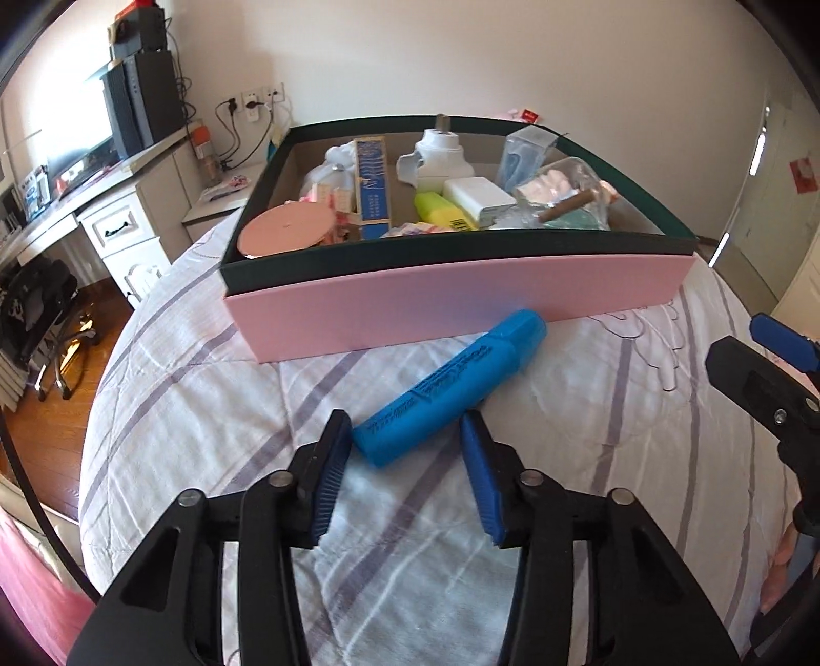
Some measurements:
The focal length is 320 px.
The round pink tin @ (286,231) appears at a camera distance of 12.0 centimeters.
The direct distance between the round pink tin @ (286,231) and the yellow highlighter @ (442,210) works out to 11.4 centimeters.
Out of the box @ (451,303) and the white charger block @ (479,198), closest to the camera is the box.
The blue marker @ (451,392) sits 11.4 centimeters from the camera.
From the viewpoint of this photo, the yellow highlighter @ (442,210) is 19.6 centimeters away.
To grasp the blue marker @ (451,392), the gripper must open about 1.9 centimeters.
